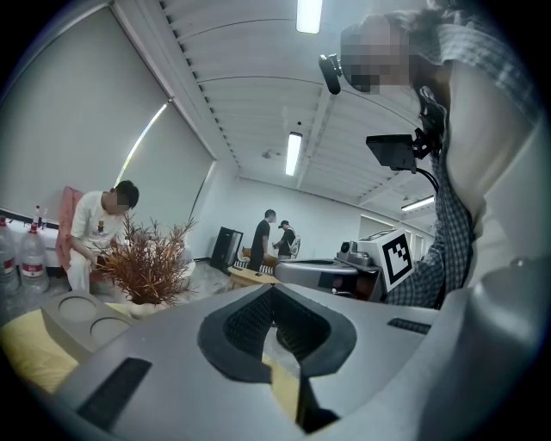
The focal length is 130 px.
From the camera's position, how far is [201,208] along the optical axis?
2708 mm

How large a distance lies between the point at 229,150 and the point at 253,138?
36.43 inches

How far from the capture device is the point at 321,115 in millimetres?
1385

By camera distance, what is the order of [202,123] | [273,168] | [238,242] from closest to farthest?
[202,123], [238,242], [273,168]

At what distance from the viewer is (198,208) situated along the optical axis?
271.1cm

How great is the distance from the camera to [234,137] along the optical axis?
2521 mm

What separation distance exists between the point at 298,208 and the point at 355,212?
177.4 centimetres

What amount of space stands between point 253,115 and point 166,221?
2.442 metres

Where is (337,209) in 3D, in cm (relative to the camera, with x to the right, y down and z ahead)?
(189.5, -32.8, 352.9)

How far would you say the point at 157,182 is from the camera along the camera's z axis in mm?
1645

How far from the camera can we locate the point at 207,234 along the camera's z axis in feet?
10.344

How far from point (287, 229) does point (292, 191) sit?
138.9 cm

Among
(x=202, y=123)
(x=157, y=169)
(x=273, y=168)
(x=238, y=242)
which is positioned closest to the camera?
(x=157, y=169)

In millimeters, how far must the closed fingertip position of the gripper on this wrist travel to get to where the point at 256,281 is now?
1754

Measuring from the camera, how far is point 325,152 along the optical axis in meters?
2.248

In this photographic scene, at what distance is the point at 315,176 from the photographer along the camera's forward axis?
3090mm

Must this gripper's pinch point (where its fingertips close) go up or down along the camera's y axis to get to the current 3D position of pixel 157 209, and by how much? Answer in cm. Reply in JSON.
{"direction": "up", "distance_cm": 24.3}

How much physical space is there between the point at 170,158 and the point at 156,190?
60.2 centimetres

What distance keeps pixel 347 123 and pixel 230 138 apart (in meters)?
2.352

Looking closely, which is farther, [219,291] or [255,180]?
[255,180]

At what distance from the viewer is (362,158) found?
2.017 metres

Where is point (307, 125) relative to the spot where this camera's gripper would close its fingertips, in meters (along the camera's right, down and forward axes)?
(0.558, -1.588, 1.664)

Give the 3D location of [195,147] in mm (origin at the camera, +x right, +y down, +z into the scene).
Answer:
(-1540, -1480, 2202)

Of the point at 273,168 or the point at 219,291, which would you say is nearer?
the point at 219,291

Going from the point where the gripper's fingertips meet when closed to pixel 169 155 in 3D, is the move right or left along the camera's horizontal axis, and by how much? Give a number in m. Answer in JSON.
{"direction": "left", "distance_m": 1.714}

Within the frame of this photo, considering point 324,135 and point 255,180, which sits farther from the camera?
point 255,180

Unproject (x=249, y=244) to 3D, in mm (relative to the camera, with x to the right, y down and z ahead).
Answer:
(-612, 613, 3381)
